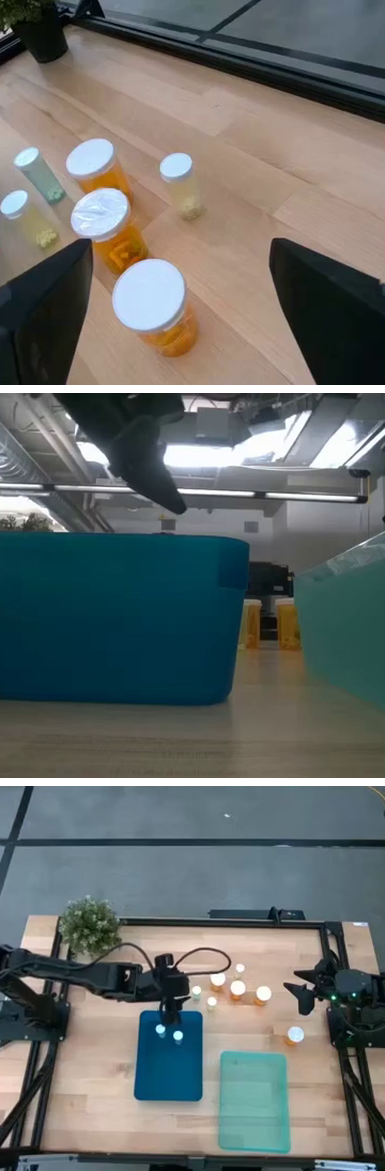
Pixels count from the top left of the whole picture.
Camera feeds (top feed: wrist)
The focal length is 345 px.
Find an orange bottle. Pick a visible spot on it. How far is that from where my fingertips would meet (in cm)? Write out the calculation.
Where the fingertips would meet: at (188, 251), depth: about 10.9 cm
Orange bottle: at (151, 301), depth: about 21.3 cm
Forward = object depth - fingertip depth = 21.3 - 10.9 = 10.4 cm
Right of the fingertips: about -1.3 cm
Down from the fingertips: about 4.9 cm
Total distance = sqrt(forward^2 + right^2 + down^2) = sqrt(10.4^2 + (-1.3)^2 + 4.9^2) = 11.6 cm
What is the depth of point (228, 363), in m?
0.24
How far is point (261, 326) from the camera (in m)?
0.25
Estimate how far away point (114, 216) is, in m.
0.27
